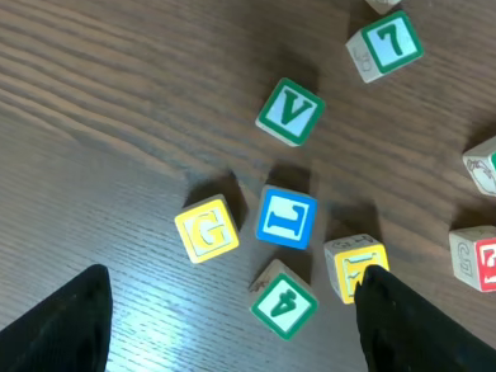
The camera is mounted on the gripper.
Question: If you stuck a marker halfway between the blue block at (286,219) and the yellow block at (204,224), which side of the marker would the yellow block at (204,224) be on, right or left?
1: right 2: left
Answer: 2

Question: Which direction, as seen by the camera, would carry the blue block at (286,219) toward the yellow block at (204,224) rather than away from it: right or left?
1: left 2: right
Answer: 1

